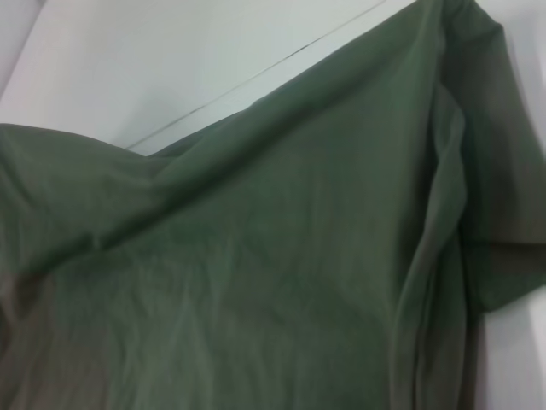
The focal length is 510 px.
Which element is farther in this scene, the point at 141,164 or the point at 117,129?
the point at 117,129

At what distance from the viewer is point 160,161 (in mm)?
406

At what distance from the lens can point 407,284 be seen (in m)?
0.23

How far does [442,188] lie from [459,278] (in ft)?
0.14

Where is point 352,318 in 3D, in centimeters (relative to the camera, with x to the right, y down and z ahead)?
(3.5, 5.2, 24.5)

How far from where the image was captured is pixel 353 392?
22.5 cm

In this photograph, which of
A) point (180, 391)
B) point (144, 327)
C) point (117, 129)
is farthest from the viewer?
point (117, 129)

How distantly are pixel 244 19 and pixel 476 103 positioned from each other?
285mm

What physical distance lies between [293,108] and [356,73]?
4.3 cm

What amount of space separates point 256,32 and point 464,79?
23.5 centimetres

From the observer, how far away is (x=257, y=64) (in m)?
0.42

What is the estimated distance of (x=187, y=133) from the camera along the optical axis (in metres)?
0.45

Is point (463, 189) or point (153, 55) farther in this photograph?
point (153, 55)

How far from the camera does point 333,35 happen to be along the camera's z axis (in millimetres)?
372

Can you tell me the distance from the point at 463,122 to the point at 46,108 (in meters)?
0.66

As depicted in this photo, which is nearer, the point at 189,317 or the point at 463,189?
the point at 463,189

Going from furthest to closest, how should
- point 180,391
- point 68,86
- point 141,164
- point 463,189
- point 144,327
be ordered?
1. point 68,86
2. point 141,164
3. point 144,327
4. point 180,391
5. point 463,189

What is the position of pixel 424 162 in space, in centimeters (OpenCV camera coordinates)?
(7.2, -2.2, 25.5)

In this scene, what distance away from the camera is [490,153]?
237mm

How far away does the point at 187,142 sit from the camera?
43.5 cm

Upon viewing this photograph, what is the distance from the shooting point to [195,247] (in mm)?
345

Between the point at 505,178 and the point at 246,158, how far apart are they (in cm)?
16.8

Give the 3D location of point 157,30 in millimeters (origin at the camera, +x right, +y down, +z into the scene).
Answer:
(-141, -208, 611)
